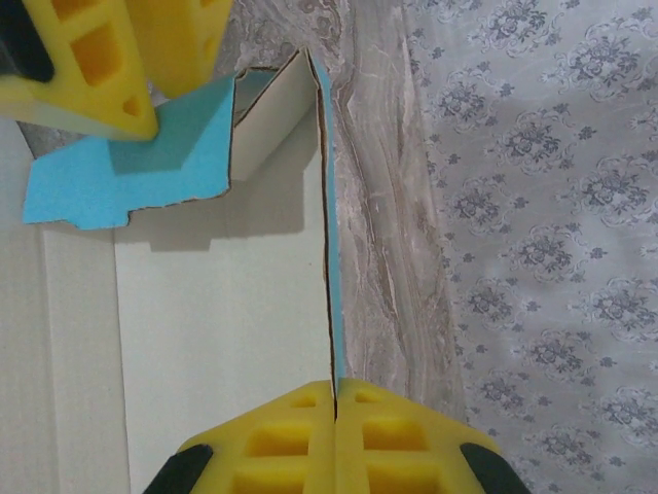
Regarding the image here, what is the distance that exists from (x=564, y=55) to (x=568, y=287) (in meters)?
0.23

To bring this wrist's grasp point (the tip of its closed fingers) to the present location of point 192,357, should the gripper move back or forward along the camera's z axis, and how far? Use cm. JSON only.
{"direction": "forward", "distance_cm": 6.2}

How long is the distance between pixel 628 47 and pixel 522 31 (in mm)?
90

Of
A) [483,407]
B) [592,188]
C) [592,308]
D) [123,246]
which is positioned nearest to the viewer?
[123,246]

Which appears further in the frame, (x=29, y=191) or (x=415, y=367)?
(x=415, y=367)

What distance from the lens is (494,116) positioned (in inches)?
16.42

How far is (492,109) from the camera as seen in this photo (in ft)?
1.36

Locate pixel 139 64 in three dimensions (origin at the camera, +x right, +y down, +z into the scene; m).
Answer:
(-0.041, -0.040, 0.086)

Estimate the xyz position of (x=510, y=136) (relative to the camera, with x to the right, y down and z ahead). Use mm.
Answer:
(186, -115, 412)

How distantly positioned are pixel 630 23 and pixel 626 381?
33.6 centimetres

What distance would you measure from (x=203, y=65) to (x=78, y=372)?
0.460 ft

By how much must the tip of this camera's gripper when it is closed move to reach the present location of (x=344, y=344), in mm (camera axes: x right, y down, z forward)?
(10, 40, 220)

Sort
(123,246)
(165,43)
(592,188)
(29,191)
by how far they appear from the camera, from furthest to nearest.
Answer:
(592,188) > (123,246) > (29,191) > (165,43)

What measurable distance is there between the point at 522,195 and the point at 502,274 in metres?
0.09

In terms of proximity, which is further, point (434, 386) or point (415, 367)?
point (434, 386)

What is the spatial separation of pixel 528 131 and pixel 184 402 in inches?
15.60

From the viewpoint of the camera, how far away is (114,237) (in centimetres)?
17.7

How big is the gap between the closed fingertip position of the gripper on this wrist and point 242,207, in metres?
0.07

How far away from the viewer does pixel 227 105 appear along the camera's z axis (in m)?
0.09

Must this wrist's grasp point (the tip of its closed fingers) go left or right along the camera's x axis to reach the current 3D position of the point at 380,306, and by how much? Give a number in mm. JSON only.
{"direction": "right", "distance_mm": 44}

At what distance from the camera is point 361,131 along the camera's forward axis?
0.35m

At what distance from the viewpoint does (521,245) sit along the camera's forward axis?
0.43m

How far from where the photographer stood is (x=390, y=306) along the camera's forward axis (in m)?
0.37

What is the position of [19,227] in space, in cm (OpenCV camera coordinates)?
(-12.0, -0.8, 15.3)

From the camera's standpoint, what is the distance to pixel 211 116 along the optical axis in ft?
0.31

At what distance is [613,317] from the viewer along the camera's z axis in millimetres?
398

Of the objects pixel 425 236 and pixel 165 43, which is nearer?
pixel 165 43
